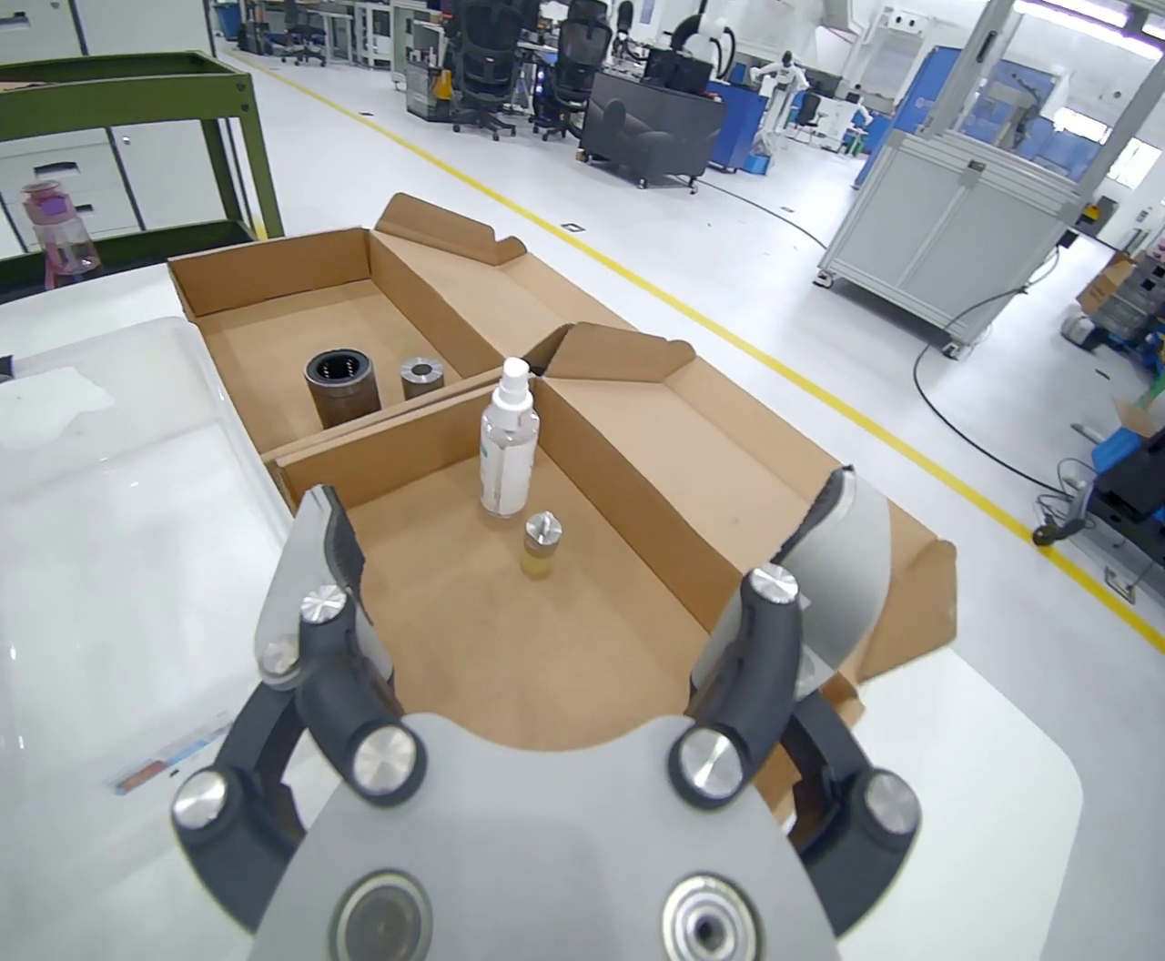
Input: At what distance from the camera does the bottle at pixel [511, 425] appear?
Options: 461mm | 292mm | 728mm
Output: 292mm
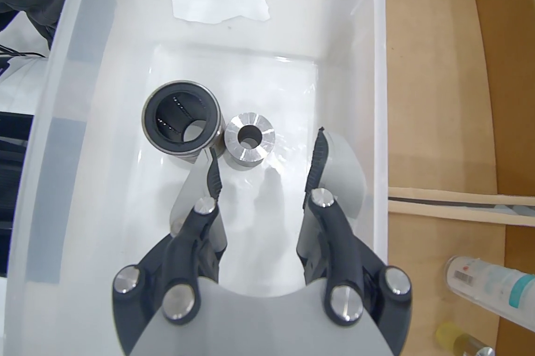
Input: At what distance from the camera does the smaller silver bushing at pixel [250, 136] appear?
Options: 111mm | 311mm | 185mm
Output: 185mm
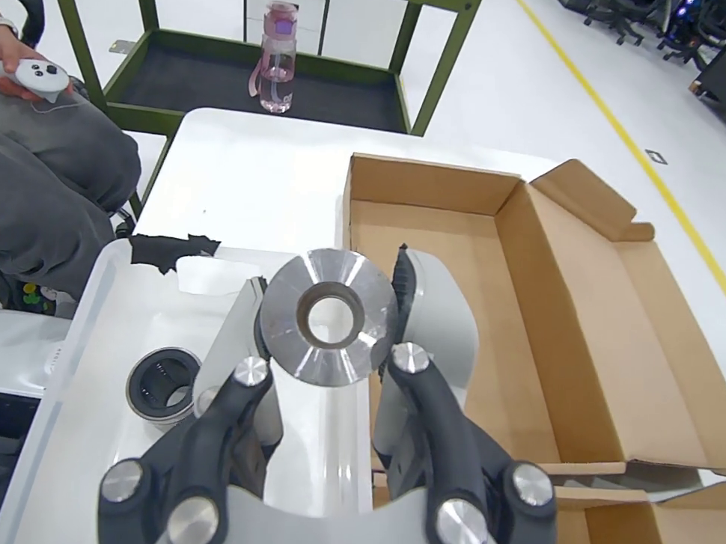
Input: At what distance from the camera does the silver disc at pixel [327, 361] appear?
Options: 105mm | 48mm
Output: 105mm
